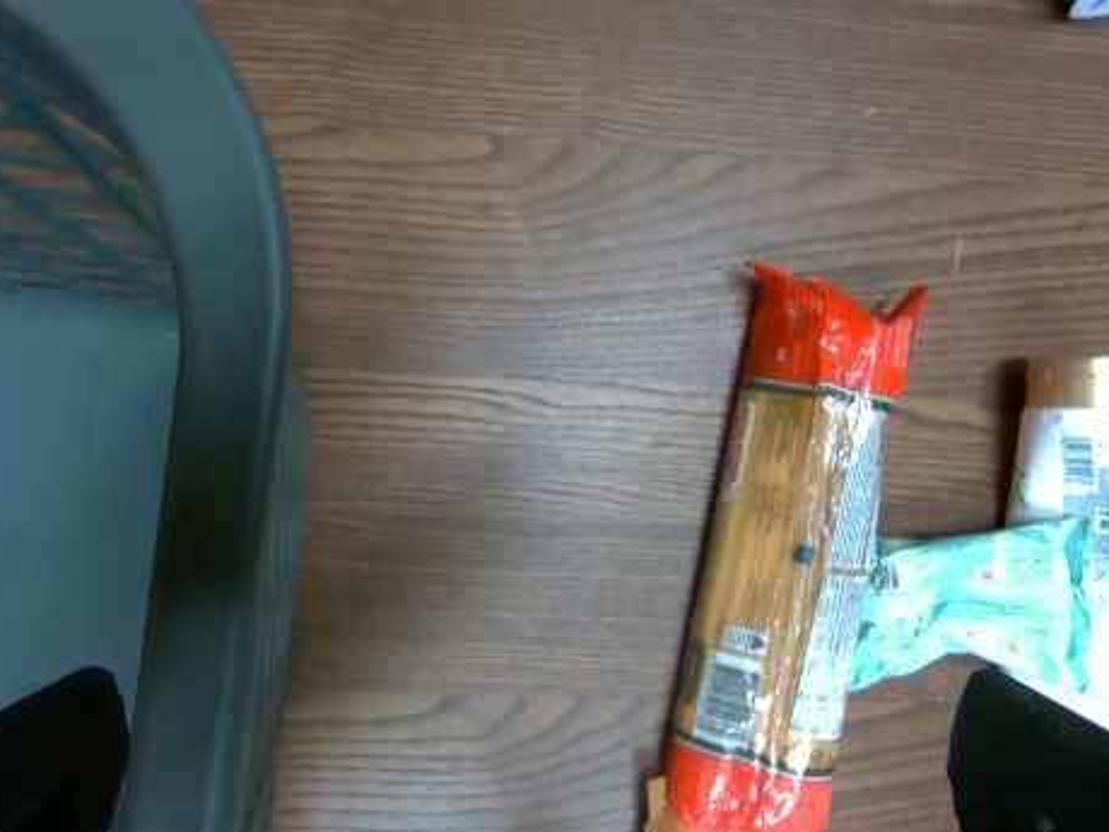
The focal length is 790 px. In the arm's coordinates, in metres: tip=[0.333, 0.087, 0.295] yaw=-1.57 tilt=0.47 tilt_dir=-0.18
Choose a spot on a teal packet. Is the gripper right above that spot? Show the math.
Teal packet: pixel (970, 594)
Where the gripper would land: (468, 507)
Error right in the image ≈ 0.248 m
Error up in the image ≈ -0.038 m
Image right, in the arm's axes = (cos(yaw), sin(yaw)) = (cos(-1.57), sin(-1.57)) = (0.001, -1.000)
Image up, in the arm's axes = (-sin(yaw), cos(yaw)) = (1.000, 0.001)
Move = error right * image right + error up * image up = 0.248 * (0.001, -1.000) + (-0.038) * (1.000, 0.001) = (-0.038, -0.248) m
Goal = tip + move = (0.333, 0.087) + (-0.038, -0.248) = (0.295, -0.161) m
Distance to move = sqrt((-0.038)^2 + (-0.248)^2) = 0.251 m
Lined up (within 0.02 m)? 0.251 >= 0.02, so no
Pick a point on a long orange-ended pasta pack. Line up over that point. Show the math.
Long orange-ended pasta pack: pixel (741, 797)
Where the gripper would land: (468, 507)
Error right in the image ≈ 0.133 m
Error up in the image ≈ -0.136 m
Image right, in the arm's axes = (cos(yaw), sin(yaw)) = (cos(-1.57), sin(-1.57)) = (0.001, -1.000)
Image up, in the arm's axes = (-sin(yaw), cos(yaw)) = (1.000, 0.001)
Move = error right * image right + error up * image up = 0.133 * (0.001, -1.000) + (-0.136) * (1.000, 0.001) = (-0.136, -0.133) m
Goal = tip + move = (0.333, 0.087) + (-0.136, -0.133) = (0.197, -0.046) m
Distance to move = sqrt((-0.136)^2 + (-0.133)^2) = 0.190 m
Lined up to begin with (within 0.02 m)? 0.190 >= 0.02, so no
